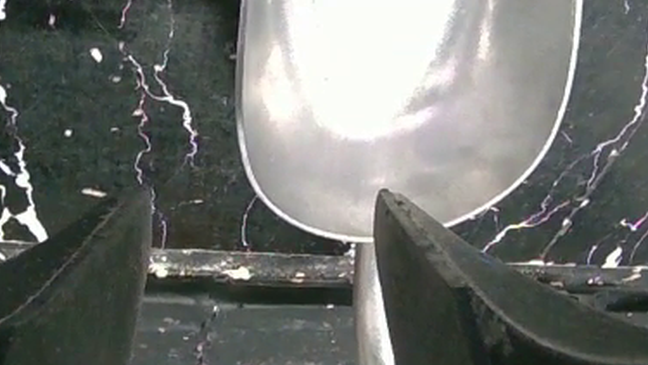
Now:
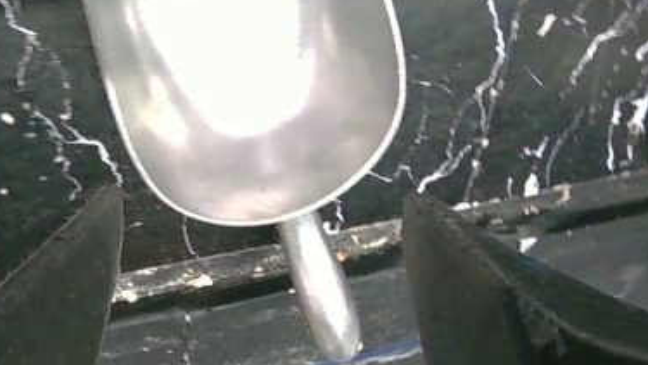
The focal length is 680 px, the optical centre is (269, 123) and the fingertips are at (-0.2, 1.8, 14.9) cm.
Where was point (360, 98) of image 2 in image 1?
[495, 128]
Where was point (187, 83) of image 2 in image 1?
[303, 65]
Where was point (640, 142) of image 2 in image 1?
out of view
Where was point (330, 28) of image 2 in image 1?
[484, 42]
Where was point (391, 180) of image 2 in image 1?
[474, 218]
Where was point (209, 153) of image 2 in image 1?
[307, 145]
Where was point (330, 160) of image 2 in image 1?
[440, 187]
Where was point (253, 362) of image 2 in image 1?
out of view
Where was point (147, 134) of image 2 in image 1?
[257, 108]
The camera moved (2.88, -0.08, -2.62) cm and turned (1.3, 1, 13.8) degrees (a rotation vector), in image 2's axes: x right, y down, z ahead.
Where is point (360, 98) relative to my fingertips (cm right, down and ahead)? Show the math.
In image 1: (495, 128)
Lens distortion: small
With the camera's turn undone = (495, 128) rotated by (-1.3, -1, -13.8) degrees = (478, 91)
Parallax in x = 478 - 360 = 118 px
Pixels from centre = 478 - 269 = 209 px
Depth = (focal length * move right - pixels from centre * move ahead) / parallax = (680 * 2.88 - 209 * (-2.62)) / 118 = (1958.4 - (-547.58)) / 118 = 2505.98 / 118 = 21.2 cm
Right of the camera = (x - centre x) * depth / focal length = (360 - 269) * 21.2 / 680 = 2.8 cm
Down from the camera = (y - centre y) * depth / focal length = (98 - 123) * 21.2 / 680 = -0.8 cm
From the fingertips = (right, down, depth) - fingertips = (2.8, -0.8, 21.2) - (-0.2, 1.8, 14.9) = (3.0, -2.6, 6.3) cm
Would closing now pinch that exact spot? no
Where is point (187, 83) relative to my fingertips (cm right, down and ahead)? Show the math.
In image 1: (303, 65)
Lens distortion: small
With the camera's turn undone = (303, 65) rotated by (-1.3, -1, -13.8) degrees = (278, 75)
Parallax in x = 278 - 187 = 91 px
Pixels from centre = 278 - 269 = 9 px
Depth = (focal length * move right - pixels from centre * move ahead) / parallax = (680 * 2.88 - 9 * (-2.62)) / 91 = (1958.4 - (-23.58)) / 91 = 1981.98 / 91 = 21.8 cm
Right of the camera = (x - centre x) * depth / focal length = (187 - 269) * 21.8 / 680 = -2.6 cm
Down from the camera = (y - centre y) * depth / focal length = (83 - 123) * 21.8 / 680 = -1.3 cm
From the fingertips = (right, down, depth) - fingertips = (-2.6, -1.3, 21.8) - (-0.2, 1.8, 14.9) = (-2.4, -3.1, 6.9) cm
Would closing now pinch that exact spot? no
